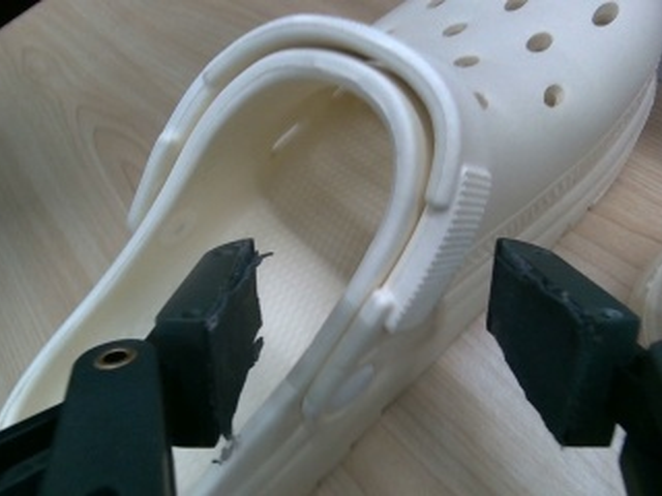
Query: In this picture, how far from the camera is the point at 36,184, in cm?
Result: 25 cm or so.
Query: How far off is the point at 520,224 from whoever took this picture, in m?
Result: The point at 520,224 sits about 0.13 m away.
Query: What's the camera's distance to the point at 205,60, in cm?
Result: The point at 205,60 sits about 27 cm away.
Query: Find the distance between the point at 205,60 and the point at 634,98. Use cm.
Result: ~22 cm
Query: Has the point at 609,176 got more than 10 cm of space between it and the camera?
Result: Yep
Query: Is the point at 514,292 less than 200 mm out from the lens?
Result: Yep
